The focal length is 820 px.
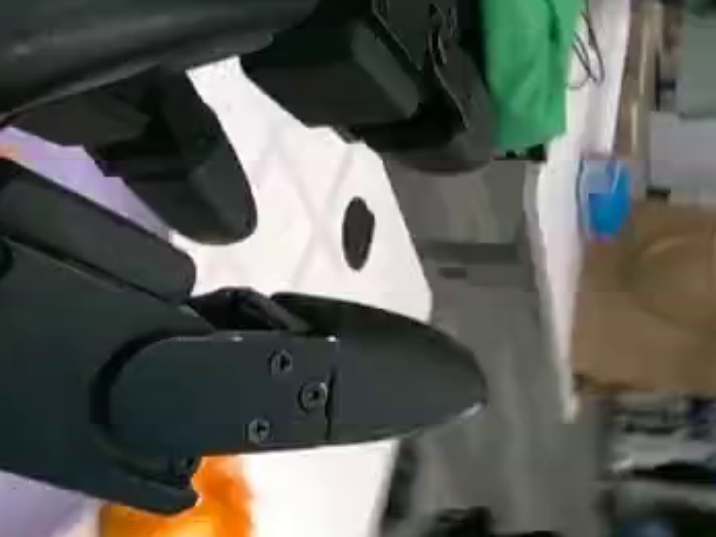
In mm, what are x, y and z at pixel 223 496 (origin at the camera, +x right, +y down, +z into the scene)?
(-66, 111, 398)

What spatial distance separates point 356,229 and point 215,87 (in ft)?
0.734

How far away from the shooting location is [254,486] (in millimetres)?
513

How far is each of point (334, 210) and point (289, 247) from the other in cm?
7.8

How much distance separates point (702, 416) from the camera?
16.494 ft

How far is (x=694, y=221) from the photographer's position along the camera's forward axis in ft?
4.251

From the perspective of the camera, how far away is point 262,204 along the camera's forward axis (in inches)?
20.20

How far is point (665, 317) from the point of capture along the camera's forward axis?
1.245 m

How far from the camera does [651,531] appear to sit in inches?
187.74

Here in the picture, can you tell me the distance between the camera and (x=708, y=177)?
17.933ft

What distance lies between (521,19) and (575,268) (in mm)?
578

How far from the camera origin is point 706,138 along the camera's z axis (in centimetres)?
552.4

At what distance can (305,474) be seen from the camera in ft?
1.913

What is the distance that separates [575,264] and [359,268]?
70.6 cm

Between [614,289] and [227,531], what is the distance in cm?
101.1

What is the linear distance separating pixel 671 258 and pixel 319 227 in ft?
2.772

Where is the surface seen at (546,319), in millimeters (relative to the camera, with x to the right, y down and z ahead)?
(269, 73, 1179)

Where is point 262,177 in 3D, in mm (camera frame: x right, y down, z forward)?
(-61, -58, 512)
